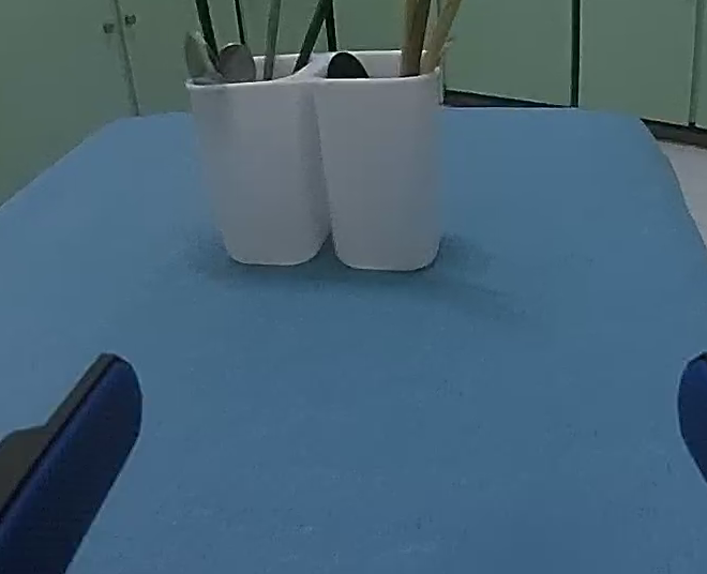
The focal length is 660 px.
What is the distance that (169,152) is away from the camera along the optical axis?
61.1 centimetres

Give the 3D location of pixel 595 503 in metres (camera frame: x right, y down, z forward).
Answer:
(0.096, 0.092, 0.247)

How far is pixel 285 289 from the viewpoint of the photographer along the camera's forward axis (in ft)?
1.310

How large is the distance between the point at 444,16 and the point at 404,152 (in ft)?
0.265

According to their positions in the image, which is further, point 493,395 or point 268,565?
point 493,395

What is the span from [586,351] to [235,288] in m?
0.211

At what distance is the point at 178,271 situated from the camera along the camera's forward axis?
429 mm

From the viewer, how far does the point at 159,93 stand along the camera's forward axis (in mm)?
1762

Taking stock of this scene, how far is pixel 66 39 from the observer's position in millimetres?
1488

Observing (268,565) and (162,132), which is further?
(162,132)

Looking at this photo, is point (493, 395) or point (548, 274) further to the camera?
point (548, 274)

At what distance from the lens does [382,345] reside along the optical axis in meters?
0.348

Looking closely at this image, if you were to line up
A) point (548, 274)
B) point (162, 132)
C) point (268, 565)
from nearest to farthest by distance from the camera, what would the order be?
point (268, 565)
point (548, 274)
point (162, 132)

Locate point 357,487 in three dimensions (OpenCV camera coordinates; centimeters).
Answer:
(0.0, 8.6, 27.2)

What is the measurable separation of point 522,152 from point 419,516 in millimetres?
366

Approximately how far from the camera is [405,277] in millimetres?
398

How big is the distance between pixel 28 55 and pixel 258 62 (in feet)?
4.313

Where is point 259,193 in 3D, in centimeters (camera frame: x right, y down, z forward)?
(-5.8, -5.6, 39.8)

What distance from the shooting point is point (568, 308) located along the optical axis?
35.5 centimetres

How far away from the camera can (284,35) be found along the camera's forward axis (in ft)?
6.910

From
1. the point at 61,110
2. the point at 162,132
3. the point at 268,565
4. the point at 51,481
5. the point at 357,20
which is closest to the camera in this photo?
the point at 51,481

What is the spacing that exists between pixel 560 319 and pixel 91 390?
0.958ft

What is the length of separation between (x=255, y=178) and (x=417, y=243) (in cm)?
10.6
